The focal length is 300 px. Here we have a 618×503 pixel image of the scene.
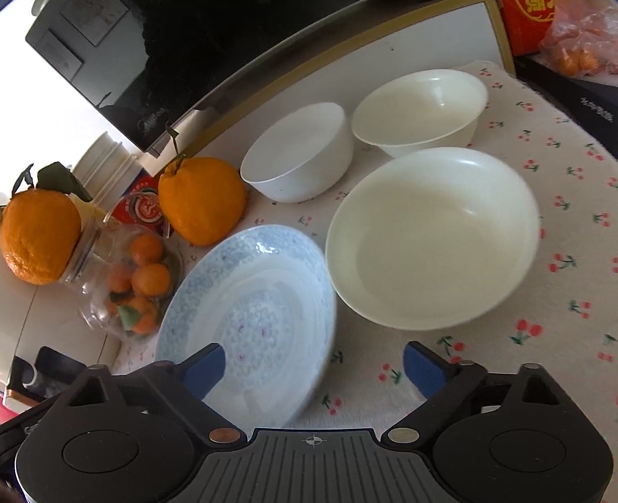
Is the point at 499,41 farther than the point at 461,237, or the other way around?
the point at 499,41

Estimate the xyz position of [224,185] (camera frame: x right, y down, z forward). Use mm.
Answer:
(-85, -67, 295)

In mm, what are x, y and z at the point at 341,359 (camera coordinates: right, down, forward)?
(20, 65, 177)

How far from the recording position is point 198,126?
374mm

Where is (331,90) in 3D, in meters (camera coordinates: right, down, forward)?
(0.026, -0.192, 0.328)

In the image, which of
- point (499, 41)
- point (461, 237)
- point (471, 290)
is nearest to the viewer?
point (471, 290)

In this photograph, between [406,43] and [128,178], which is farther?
[128,178]

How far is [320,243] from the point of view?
0.240 meters

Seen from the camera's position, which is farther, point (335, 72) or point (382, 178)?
point (335, 72)

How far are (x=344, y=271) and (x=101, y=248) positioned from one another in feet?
0.847

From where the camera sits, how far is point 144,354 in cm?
28.7

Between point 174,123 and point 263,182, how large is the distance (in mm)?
148

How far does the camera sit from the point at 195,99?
27.9 centimetres

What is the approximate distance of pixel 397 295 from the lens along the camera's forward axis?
179mm

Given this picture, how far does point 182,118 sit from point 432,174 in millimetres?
262

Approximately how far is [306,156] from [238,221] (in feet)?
0.334

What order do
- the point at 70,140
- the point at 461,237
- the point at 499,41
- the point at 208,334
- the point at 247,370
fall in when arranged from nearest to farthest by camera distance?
the point at 461,237
the point at 247,370
the point at 208,334
the point at 499,41
the point at 70,140

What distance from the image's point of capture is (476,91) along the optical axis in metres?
0.187

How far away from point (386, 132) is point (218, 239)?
19.9cm

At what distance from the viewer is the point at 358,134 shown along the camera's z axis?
22.7 cm

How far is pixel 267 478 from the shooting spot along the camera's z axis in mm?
43

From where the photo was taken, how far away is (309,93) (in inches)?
12.98

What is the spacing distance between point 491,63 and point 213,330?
396 mm
